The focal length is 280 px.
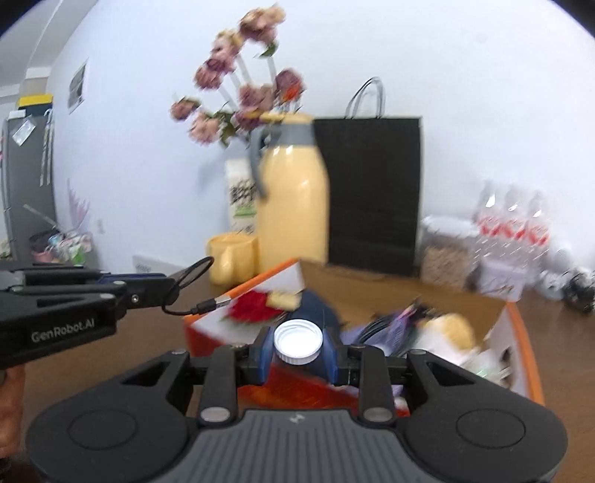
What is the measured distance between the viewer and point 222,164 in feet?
2.656

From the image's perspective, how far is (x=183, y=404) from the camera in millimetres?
72

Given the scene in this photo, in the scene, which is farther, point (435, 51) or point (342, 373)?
point (435, 51)

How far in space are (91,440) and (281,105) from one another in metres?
0.584

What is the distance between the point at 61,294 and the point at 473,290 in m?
0.604

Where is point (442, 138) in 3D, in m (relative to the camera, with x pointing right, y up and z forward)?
(0.326, 0.294, 0.513)

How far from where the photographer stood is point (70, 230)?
1590 mm

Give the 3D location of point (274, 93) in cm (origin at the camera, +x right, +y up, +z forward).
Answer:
(-4.8, 35.4, 48.0)

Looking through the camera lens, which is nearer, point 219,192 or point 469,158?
point 469,158

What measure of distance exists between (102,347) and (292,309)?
0.279 meters

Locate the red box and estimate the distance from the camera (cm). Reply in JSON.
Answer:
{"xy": [528, 357], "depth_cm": 17.9}

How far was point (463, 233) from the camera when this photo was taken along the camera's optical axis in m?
0.436

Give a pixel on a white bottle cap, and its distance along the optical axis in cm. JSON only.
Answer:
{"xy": [298, 342], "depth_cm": 13.7}

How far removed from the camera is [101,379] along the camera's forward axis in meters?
0.250

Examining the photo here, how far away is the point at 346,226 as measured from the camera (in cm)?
57.9

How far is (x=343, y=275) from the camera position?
40.6cm

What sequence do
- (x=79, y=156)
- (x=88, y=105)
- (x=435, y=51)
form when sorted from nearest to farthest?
1. (x=435, y=51)
2. (x=88, y=105)
3. (x=79, y=156)

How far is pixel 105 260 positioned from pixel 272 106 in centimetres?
145.8

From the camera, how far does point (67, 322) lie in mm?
76
